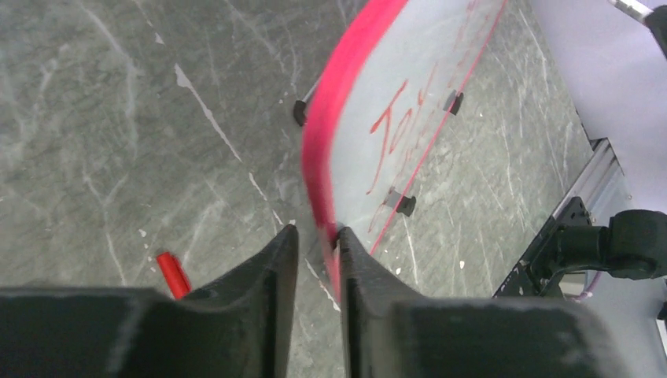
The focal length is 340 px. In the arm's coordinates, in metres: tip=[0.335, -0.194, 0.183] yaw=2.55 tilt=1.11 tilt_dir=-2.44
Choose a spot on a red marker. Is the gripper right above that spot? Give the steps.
Red marker: pixel (177, 279)
Going straight down, the gripper lands at: (229, 236)
Error right in the picture ≈ -0.040 m
Error up in the picture ≈ -0.035 m
Picture right, in the arm's axes = (cos(yaw), sin(yaw)) = (cos(2.55), sin(2.55)) = (-0.830, 0.558)
Picture up, in the arm's axes = (-sin(yaw), cos(yaw)) = (-0.558, -0.830)
Move = error right × picture right + error up × picture up = -0.040 × (-0.830, 0.558) + (-0.035) × (-0.558, -0.830) = (0.053, 0.007) m
New position = tip + move = (0.335, -0.194) + (0.053, 0.007) = (0.388, -0.187) m
Distance to move = √(0.053² + 0.007²) = 0.053 m
Lined up (within 0.02 m)? 0.053 ≥ 0.02, so no
